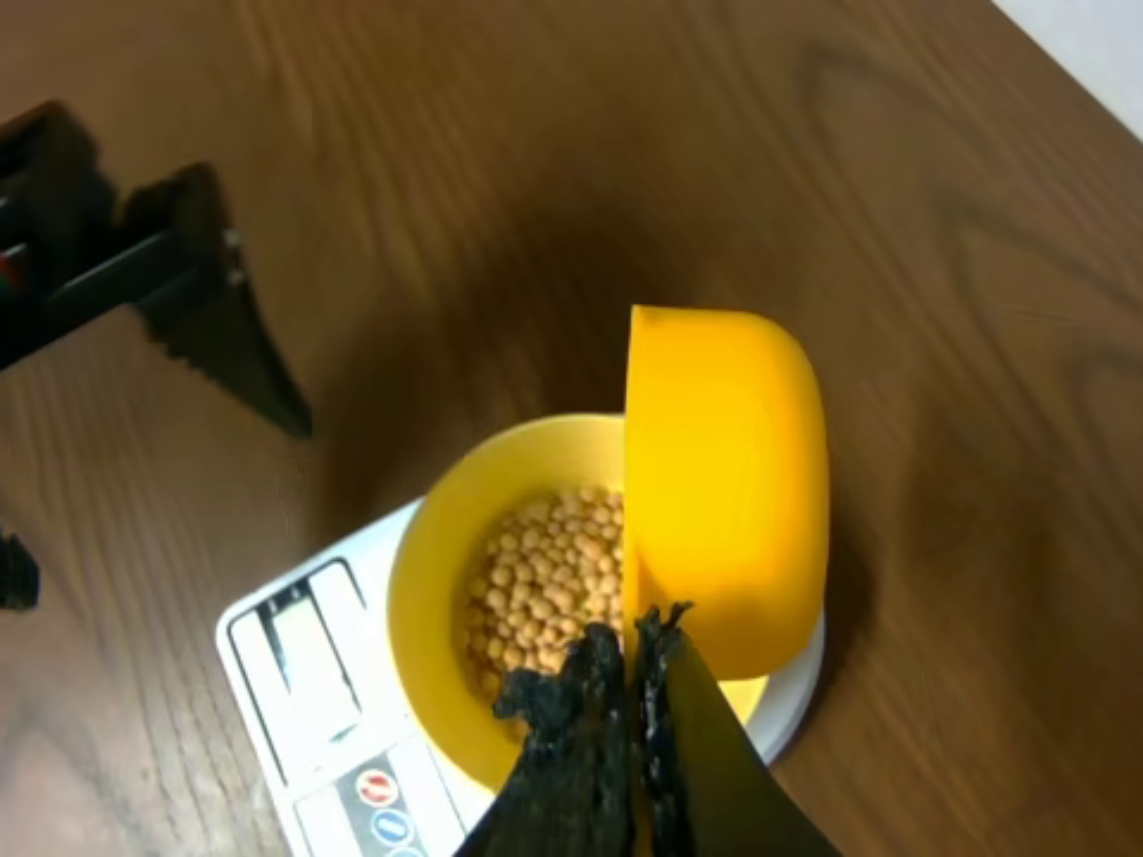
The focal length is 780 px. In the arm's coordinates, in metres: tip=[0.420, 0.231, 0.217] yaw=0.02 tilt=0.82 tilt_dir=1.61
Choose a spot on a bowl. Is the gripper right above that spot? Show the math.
Bowl: at (556, 453)
Going straight down, the gripper lands at: (620, 730)
Error right in the picture ≈ -0.021 m
Error up in the picture ≈ 0.086 m
Picture right, in the arm's axes = (cos(yaw), sin(yaw)) = (cos(0.02), sin(0.02)) = (1.000, 0.020)
Picture up, in the arm's axes = (-sin(yaw), cos(yaw)) = (-0.020, 1.000)
Move = error right · picture right + error up · picture up = -0.021 · (1.000, 0.020) + 0.086 · (-0.020, 1.000) = (-0.023, 0.086) m
Goal = tip + move = (0.420, 0.231) + (-0.023, 0.086) = (0.397, 0.317) m
Distance to move = √((-0.023)² + 0.086²) = 0.089 m
Lined up (within 0.02 m)? 0.089 ≥ 0.02, so no
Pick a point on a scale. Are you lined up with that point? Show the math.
Scale: at (375, 798)
Going straight down, the gripper lands at: (620, 730)
Error right in the picture ≈ -0.089 m
Error up in the picture ≈ -0.024 m
Picture right, in the arm's axes = (cos(yaw), sin(yaw)) = (cos(0.02), sin(0.02)) = (1.000, 0.020)
Picture up, in the arm's axes = (-sin(yaw), cos(yaw)) = (-0.020, 1.000)
Move = error right · picture right + error up · picture up = -0.089 · (1.000, 0.020) + (-0.024) · (-0.020, 1.000) = (-0.089, -0.026) m
Goal = tip + move = (0.420, 0.231) + (-0.089, -0.026) = (0.331, 0.205) m
Distance to move = √((-0.089)² + (-0.026)²) = 0.093 m
Lined up (within 0.02 m)? 0.093 ≥ 0.02, so no
